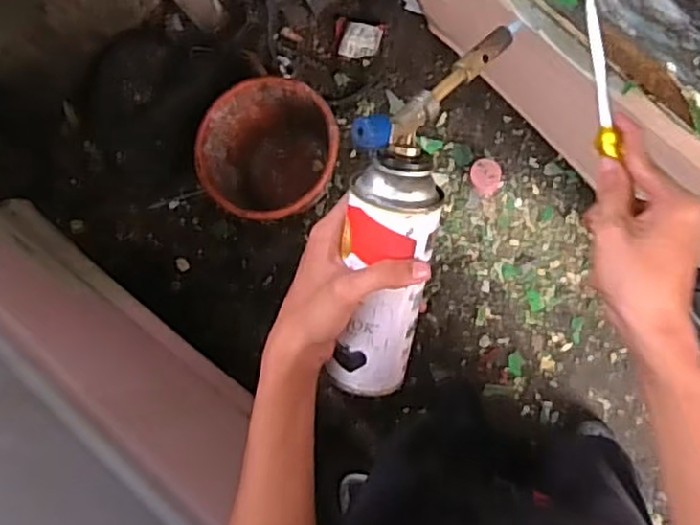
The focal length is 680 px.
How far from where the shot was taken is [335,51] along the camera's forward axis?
147.8 centimetres

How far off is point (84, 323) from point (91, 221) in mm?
700

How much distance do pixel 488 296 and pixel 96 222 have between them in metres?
0.86

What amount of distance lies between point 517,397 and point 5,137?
113.4 cm

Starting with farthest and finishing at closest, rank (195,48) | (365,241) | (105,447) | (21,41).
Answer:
(195,48)
(21,41)
(105,447)
(365,241)

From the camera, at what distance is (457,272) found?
1402 millimetres

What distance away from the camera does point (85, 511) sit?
611 millimetres

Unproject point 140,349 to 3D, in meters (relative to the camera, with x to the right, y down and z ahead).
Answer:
(-0.278, 0.115, 0.901)

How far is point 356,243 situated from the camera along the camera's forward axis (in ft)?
1.54

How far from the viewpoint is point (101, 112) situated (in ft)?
4.80

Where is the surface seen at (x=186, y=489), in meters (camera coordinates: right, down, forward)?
(-0.174, 0.241, 0.722)

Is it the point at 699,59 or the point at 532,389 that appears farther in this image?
the point at 532,389

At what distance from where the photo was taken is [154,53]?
4.673 ft

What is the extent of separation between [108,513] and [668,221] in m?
0.53

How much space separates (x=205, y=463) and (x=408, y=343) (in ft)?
1.26

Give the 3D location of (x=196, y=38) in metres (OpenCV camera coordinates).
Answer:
(-0.320, -0.467, 1.416)

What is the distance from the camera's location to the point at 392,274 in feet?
1.49

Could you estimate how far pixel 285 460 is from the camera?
0.48 m

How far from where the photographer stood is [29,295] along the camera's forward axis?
2.608 feet

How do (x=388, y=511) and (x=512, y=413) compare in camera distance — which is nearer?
(x=388, y=511)

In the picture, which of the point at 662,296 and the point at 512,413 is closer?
the point at 662,296

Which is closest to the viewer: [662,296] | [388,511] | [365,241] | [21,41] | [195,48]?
[662,296]

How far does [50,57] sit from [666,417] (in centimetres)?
129.8
